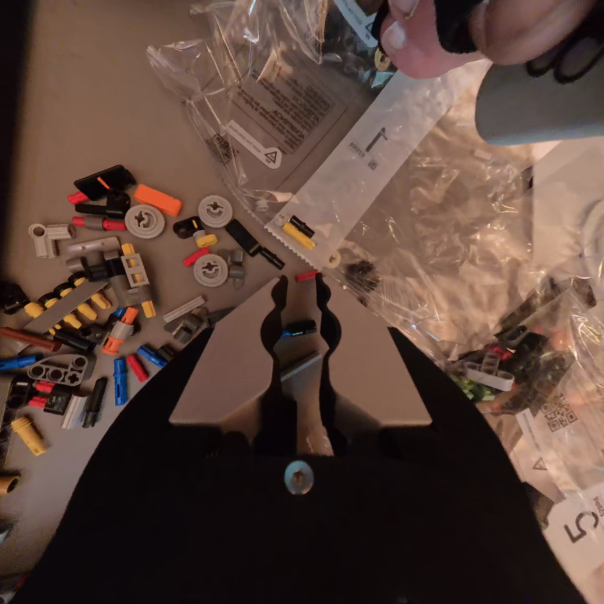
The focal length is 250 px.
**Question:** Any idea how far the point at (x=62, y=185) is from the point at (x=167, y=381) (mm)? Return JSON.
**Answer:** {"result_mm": 136}

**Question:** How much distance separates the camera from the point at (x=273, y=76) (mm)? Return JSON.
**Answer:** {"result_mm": 156}

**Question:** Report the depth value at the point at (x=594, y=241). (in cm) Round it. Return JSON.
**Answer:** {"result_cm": 20}

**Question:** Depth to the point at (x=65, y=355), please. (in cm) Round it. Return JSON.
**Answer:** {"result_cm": 13}

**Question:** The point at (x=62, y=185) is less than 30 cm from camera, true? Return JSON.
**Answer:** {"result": true}

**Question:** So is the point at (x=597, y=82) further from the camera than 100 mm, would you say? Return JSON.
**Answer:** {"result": false}

